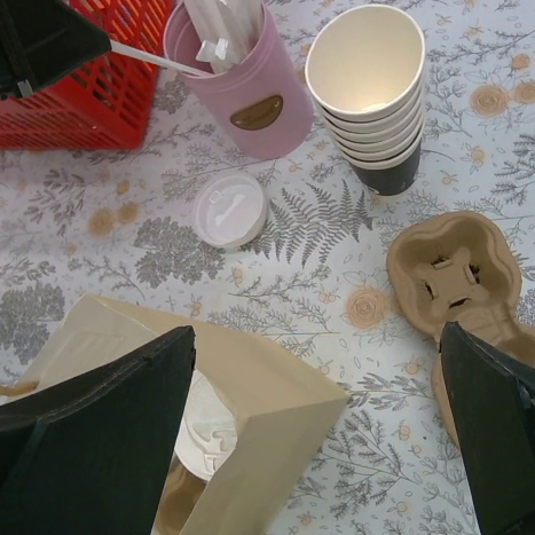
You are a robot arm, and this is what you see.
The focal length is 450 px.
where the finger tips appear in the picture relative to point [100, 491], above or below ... above
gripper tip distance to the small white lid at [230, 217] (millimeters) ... 401
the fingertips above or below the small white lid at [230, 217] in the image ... below
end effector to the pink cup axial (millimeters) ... 335
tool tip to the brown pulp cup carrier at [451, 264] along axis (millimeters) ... 210
